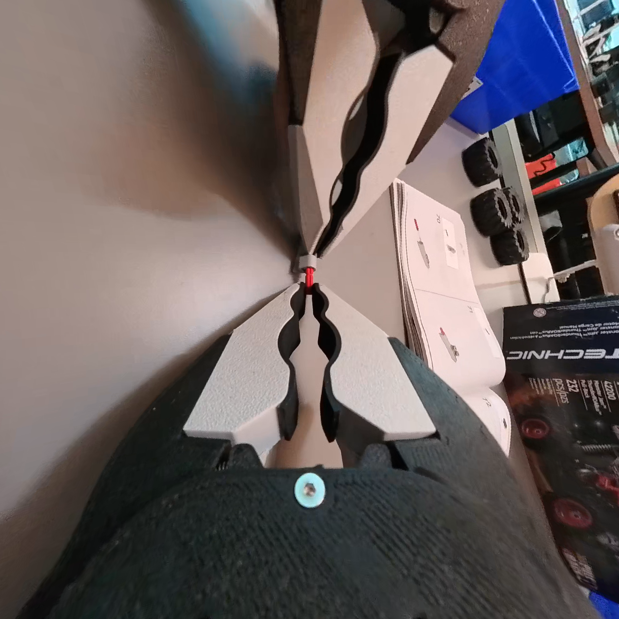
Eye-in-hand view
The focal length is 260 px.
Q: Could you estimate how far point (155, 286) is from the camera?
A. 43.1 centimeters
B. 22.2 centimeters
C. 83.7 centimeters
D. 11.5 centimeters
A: D. 11.5 centimeters
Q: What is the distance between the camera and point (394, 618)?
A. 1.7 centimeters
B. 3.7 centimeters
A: B. 3.7 centimeters
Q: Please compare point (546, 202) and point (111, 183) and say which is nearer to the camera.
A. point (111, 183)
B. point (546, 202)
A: A. point (111, 183)
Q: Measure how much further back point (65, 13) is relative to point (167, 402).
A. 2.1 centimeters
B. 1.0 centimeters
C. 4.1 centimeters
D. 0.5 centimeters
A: C. 4.1 centimeters
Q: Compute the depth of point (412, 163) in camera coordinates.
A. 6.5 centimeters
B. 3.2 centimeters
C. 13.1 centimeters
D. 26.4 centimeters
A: D. 26.4 centimeters
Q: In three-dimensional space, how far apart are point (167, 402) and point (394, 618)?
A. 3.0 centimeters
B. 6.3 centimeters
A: B. 6.3 centimeters
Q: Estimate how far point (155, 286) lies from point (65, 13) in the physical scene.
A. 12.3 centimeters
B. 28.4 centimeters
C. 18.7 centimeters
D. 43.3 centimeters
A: A. 12.3 centimeters
